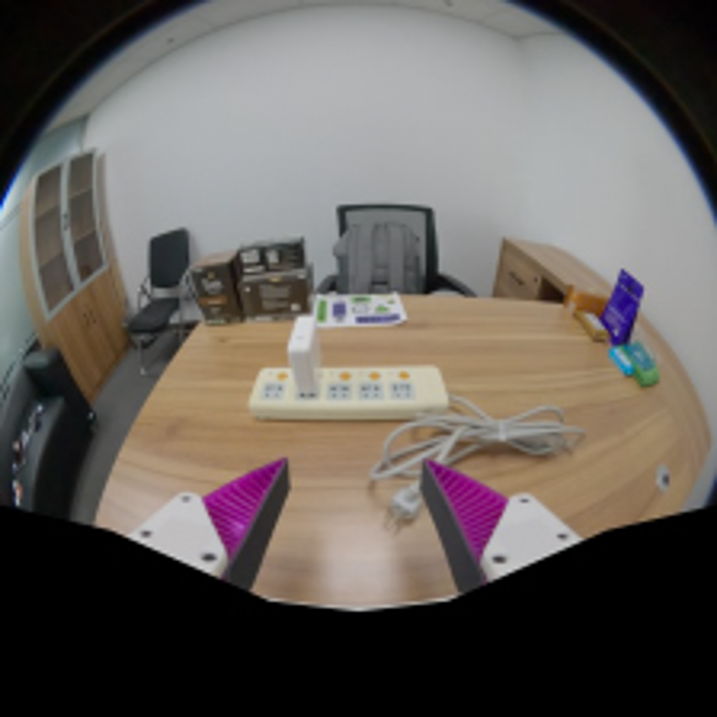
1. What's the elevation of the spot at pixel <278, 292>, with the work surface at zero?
66 mm.
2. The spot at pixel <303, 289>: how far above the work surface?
68 mm.
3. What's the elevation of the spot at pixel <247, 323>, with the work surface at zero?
0 mm.
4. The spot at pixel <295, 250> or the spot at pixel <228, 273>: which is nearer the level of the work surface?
The spot at pixel <228, 273>.
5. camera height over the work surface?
294 mm.
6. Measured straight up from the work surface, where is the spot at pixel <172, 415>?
0 mm.
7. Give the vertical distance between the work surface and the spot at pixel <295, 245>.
158 mm.
